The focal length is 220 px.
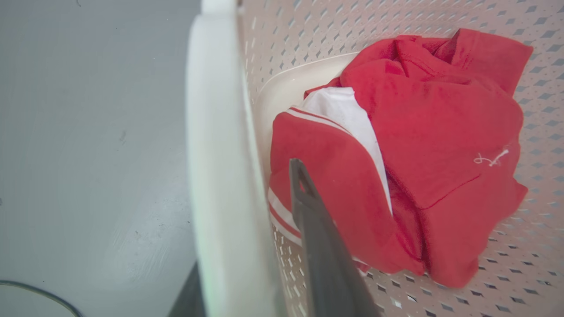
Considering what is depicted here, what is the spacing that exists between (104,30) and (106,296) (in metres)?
0.468

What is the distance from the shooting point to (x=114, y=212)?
0.398 m

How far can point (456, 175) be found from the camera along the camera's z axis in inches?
7.16

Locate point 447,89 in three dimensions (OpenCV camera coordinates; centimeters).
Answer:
(16.1, -6.1, 20.3)

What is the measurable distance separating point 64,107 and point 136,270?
1.160ft

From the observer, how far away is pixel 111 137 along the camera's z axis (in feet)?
1.333

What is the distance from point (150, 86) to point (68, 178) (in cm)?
23.2

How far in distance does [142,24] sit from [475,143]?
0.569 meters

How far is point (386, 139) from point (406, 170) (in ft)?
0.107

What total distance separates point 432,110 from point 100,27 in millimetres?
579

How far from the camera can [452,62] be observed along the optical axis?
224mm

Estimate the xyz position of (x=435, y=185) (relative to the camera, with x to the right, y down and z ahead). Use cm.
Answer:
(13.0, 2.8, 17.9)

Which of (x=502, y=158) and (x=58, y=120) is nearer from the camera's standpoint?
(x=502, y=158)

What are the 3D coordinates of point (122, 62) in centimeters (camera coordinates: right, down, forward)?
(-31.3, -17.8, 41.4)

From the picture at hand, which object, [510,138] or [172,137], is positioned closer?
[510,138]

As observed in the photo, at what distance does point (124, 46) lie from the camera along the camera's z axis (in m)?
0.415

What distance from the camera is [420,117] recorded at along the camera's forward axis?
201mm

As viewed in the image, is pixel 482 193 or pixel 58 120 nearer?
pixel 482 193

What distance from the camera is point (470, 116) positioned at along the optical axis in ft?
0.637

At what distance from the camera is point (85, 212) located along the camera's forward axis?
1.280 ft

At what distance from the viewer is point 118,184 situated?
40.4 centimetres
